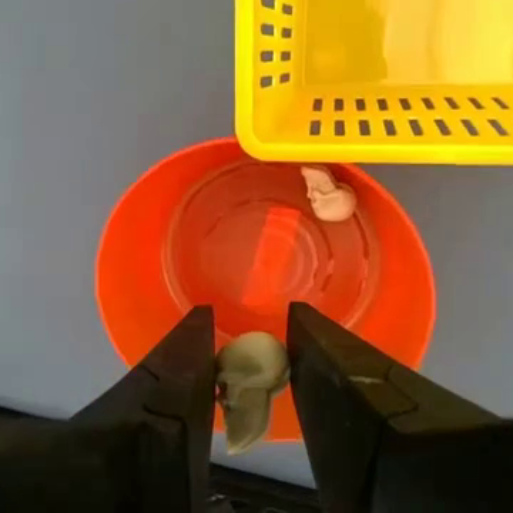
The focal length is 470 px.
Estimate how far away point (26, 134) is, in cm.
20.7
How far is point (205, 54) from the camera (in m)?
0.176
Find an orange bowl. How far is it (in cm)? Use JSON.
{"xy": [215, 241], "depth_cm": 20.2}
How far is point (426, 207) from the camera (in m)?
0.177
